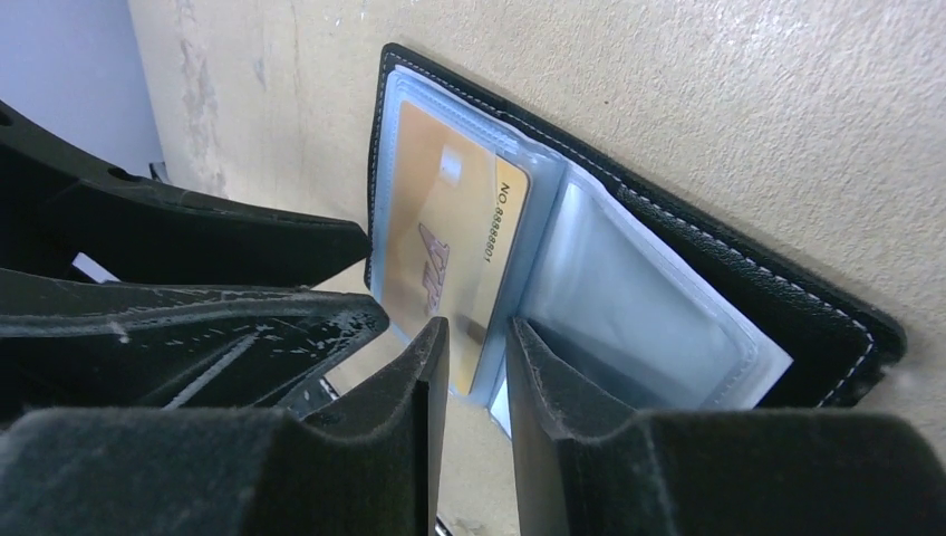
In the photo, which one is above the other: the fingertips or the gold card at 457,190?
the gold card at 457,190
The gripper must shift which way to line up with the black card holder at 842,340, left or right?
right
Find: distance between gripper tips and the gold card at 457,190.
around 4.2 centimeters
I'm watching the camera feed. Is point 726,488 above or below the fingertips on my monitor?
below
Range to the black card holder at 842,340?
around 8.4 centimeters
